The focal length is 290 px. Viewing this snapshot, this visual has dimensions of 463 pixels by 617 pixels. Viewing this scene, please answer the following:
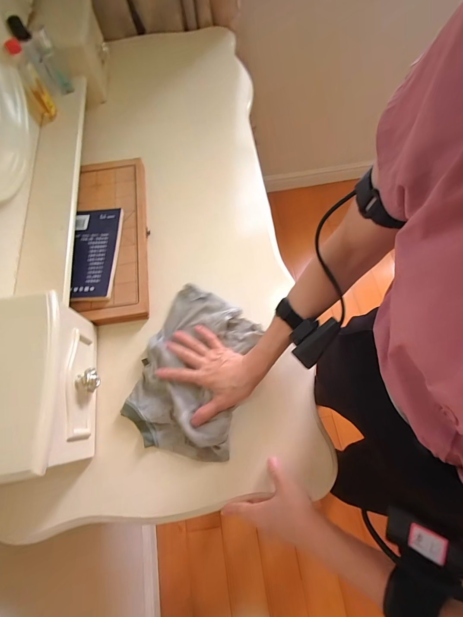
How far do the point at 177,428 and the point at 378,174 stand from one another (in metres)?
0.402

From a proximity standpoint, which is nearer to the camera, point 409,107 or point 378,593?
point 409,107

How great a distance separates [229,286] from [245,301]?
0.127m

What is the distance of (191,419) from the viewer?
0.414 metres

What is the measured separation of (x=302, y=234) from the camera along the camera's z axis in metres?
1.717

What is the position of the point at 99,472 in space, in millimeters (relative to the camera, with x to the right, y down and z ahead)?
(-191, 237, 417)

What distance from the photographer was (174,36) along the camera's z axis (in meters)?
0.850

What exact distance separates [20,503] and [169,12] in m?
1.228

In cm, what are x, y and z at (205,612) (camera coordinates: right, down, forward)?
(-11.1, 129.5, 122.9)

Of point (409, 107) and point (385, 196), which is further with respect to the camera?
point (385, 196)

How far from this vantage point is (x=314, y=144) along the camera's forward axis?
4.733 ft

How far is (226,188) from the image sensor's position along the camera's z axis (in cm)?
123.8

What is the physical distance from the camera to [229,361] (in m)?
0.428

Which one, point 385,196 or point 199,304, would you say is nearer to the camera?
point 385,196

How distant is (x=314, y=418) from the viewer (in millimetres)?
437

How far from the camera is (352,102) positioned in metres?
1.294

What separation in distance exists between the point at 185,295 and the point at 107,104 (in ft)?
1.980

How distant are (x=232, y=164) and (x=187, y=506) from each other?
1.147 m

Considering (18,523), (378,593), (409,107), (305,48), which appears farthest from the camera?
(305,48)

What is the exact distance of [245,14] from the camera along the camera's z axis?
87.0 cm

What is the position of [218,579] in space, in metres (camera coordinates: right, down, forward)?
(-0.061, 1.297, 1.380)

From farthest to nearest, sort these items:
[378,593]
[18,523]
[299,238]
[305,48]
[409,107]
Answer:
[299,238] → [305,48] → [18,523] → [378,593] → [409,107]

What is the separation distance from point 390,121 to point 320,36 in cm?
115.3
